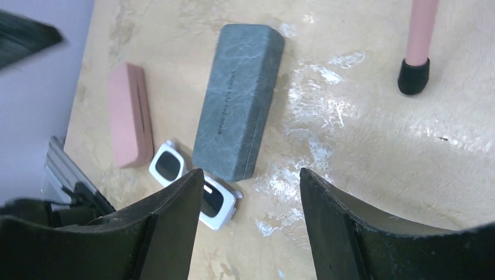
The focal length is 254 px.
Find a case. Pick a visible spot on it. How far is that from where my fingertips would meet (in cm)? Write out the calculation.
Where the fingertips would meet: at (249, 188), depth ≈ 14.8 cm
Case: at (238, 99), depth ≈ 25.5 cm
Forward = object depth - fingertip depth = 25.5 - 14.8 = 10.7 cm
Right of the fingertips ≈ -1.2 cm
Down from the fingertips ≈ -7.0 cm
Distance = sqrt(forward^2 + right^2 + down^2) = sqrt(10.7^2 + (-1.2)^2 + (-7.0)^2) = 12.8 cm
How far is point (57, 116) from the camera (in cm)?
61.1
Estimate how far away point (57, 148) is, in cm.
60.4
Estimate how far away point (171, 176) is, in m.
0.321
